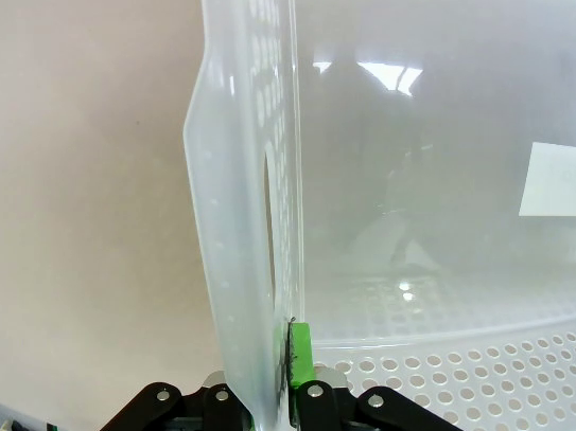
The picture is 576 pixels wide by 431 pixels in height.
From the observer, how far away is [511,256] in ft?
0.595

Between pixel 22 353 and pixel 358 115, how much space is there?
0.325m

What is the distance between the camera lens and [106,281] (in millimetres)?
213

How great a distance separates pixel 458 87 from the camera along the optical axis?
0.147 m

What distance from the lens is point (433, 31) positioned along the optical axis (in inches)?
5.44

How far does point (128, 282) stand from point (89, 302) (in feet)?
0.135

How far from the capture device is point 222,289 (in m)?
0.084

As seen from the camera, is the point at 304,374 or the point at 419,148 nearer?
the point at 304,374

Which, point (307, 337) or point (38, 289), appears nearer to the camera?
point (307, 337)

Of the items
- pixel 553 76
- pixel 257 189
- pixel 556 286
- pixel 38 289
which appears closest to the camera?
pixel 257 189

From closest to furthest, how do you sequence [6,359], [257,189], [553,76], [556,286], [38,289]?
[257,189] < [553,76] < [556,286] < [38,289] < [6,359]

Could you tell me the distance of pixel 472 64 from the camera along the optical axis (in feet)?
0.465

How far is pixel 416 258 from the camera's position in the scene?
0.186 metres

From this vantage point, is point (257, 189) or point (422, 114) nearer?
point (257, 189)

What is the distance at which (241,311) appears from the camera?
3.44 inches

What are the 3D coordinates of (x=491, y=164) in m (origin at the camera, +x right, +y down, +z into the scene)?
(0.094, -0.024, 0.160)

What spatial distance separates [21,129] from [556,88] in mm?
272

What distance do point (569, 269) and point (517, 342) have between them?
53mm

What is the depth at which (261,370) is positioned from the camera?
3.73 inches

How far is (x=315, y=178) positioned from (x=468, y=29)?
9.5 cm

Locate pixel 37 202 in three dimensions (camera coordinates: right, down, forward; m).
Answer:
(-0.147, -0.009, 0.193)

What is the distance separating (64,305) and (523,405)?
0.922ft

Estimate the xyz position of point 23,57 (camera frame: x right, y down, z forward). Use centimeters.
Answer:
(-13.6, -8.5, 15.5)
